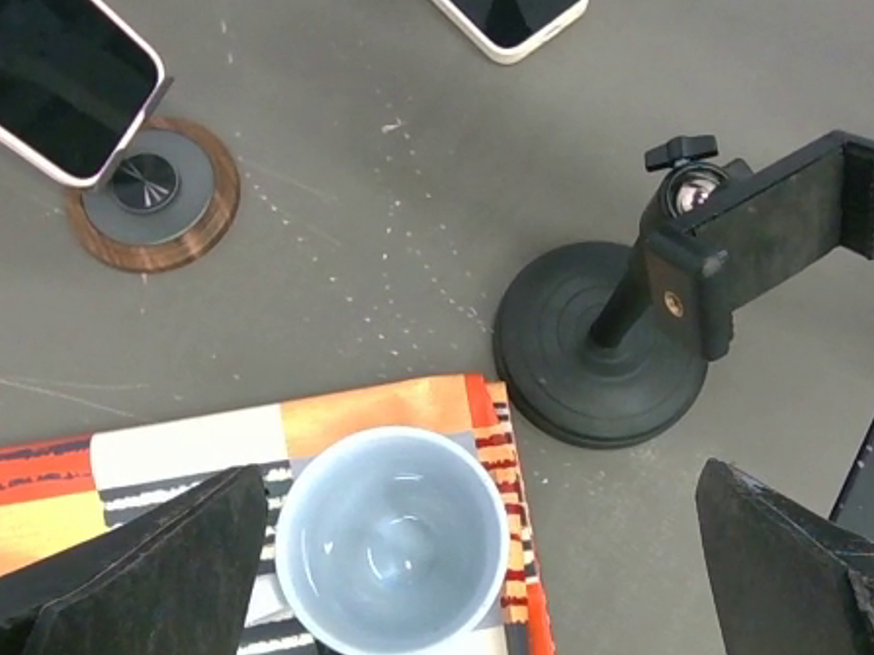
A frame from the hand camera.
(1) how much further forward from fingertips to the pale blue cup near <392, 530>
In millimeters, please. Roughly is fine.
Solution: approximately 95 mm
(2) Along the viewing direction, how far away is the phone stand near <609, 331>, in millimeters? Roughly is fine.
Solution: approximately 369 mm
(3) How much do the fingers need to go left or right to get in line with the pale blue cup near <392, 530>, in millimeters? Roughly is fine.
Solution: 40 mm left
(4) how far left or right do the fingers have to go to be in line with the phone stand near <609, 331>
In millimeters, please. Roughly is fine.
Solution: 63 mm right
